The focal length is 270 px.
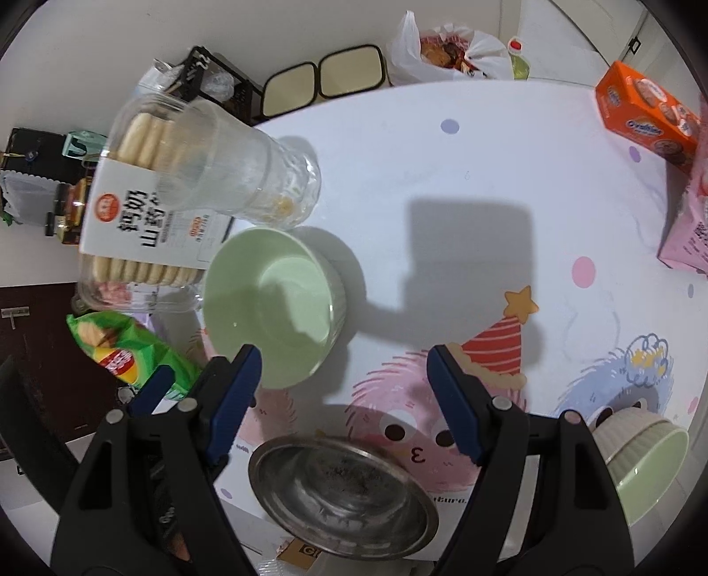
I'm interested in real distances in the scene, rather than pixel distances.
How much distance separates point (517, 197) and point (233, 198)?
20.2 cm

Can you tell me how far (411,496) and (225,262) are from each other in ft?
0.906

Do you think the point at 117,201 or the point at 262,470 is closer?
the point at 117,201

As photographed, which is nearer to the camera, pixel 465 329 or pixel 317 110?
pixel 465 329

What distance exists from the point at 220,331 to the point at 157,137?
0.178 metres

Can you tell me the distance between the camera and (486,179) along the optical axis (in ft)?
0.577

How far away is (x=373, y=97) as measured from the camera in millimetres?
204

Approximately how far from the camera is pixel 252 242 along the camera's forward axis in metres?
0.195

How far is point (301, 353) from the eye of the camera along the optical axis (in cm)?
22.5

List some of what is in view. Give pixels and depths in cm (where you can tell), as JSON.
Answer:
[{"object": "green chips bag", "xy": [128, 355], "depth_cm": 22.0}, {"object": "pale green bowl", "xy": [270, 306], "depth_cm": 24.5}, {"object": "pink pack", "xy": [690, 222]}, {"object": "clear glass", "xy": [248, 177]}, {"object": "steel bowl", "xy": [343, 494], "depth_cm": 22.8}, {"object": "biscuit box", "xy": [146, 222], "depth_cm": 19.1}]

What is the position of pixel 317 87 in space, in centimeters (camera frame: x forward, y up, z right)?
(71.1, 60.8, -7.9)

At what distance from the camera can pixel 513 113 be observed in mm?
160

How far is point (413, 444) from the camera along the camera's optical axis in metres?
0.204

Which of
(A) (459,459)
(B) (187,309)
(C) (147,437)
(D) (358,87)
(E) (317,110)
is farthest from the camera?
(D) (358,87)

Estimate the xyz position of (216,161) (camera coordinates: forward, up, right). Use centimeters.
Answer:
(12.7, 6.4, -6.9)

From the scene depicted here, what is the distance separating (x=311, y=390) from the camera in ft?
0.784

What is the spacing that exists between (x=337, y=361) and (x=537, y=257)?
7.24 inches

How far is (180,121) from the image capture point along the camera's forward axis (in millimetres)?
138
